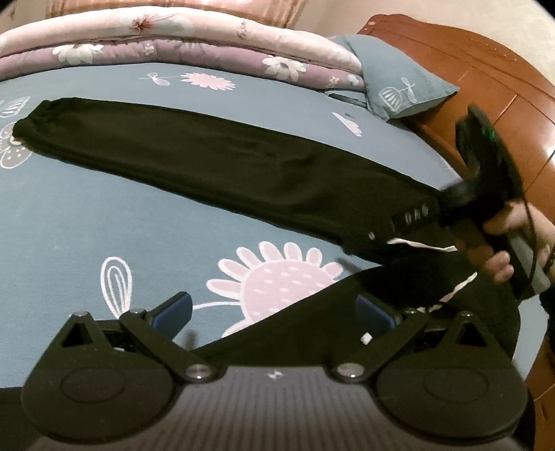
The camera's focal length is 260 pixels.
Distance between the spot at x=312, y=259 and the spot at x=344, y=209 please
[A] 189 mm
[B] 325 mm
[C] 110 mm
C
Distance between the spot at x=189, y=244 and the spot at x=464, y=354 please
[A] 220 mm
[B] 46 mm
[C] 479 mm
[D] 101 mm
A
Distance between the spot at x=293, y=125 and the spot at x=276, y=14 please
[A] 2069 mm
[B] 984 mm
A
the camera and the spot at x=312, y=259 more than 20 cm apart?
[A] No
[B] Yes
B
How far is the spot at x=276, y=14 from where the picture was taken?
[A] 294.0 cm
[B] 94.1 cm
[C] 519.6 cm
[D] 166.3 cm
D
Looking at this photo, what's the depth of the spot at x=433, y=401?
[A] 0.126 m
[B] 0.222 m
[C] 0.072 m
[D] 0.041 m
D
